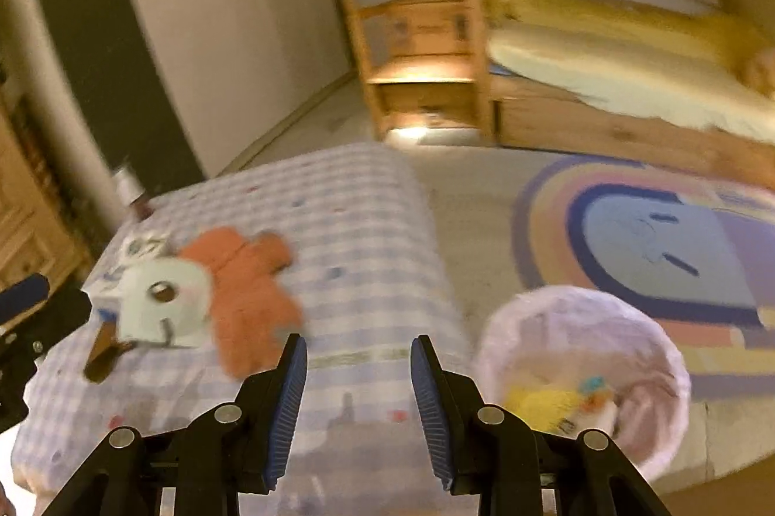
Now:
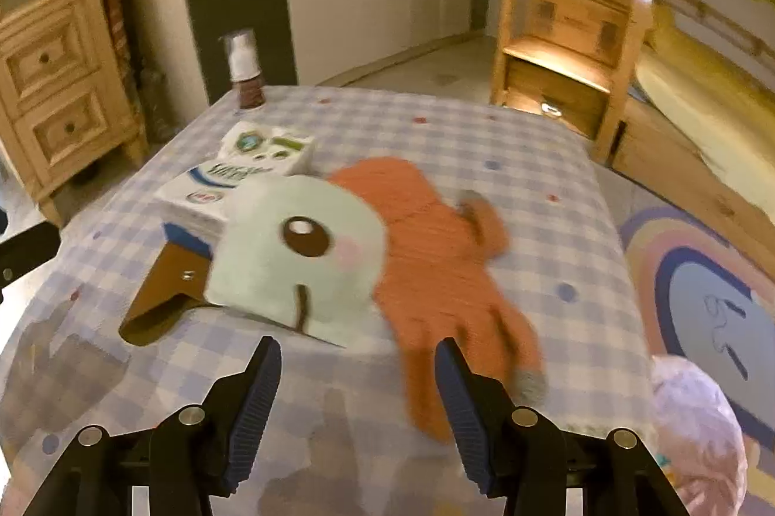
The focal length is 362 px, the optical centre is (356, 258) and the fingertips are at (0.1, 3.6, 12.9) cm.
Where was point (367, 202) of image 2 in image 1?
[197, 262]
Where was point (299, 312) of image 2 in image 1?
[166, 334]
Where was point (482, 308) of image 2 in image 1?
[259, 301]
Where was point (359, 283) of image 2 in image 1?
[197, 309]
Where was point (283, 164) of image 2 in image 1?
[151, 255]
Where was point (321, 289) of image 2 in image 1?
[176, 318]
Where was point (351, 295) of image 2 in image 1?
[194, 316]
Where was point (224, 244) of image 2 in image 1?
[122, 310]
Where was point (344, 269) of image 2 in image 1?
[187, 304]
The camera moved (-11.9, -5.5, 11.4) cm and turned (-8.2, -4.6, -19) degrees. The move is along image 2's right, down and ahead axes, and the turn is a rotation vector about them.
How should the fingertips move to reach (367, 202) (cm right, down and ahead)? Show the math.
Same point in image 1: (197, 262)
Lens distortion: too large to triangulate
Depth ≈ 22.4 cm
Right of the camera = (x - centre x) · depth / focal length = (367 - 356) · 22.4 / 362 = 0.7 cm
Down from the camera = (y - centre y) · depth / focal length = (202 - 258) · 22.4 / 362 = -3.5 cm
From the fingertips = (right, down, depth) - fingertips = (0.7, -3.5, 22.4) - (0.1, 3.6, 12.9) = (0.6, -7.1, 9.5) cm
Between the fingers? no
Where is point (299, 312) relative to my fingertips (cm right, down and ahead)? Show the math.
Same point in image 1: (166, 334)
Lens distortion: too large to triangulate
Depth ≈ 17.7 cm
Right of the camera = (x - centre x) · depth / focal length = (299 - 356) · 17.7 / 362 = -2.8 cm
Down from the camera = (y - centre y) · depth / focal length = (312 - 258) · 17.7 / 362 = 2.6 cm
From the fingertips = (right, down, depth) - fingertips = (-2.8, 2.6, 17.7) - (0.1, 3.6, 12.9) = (-2.9, -1.0, 4.8) cm
Between the fingers? no
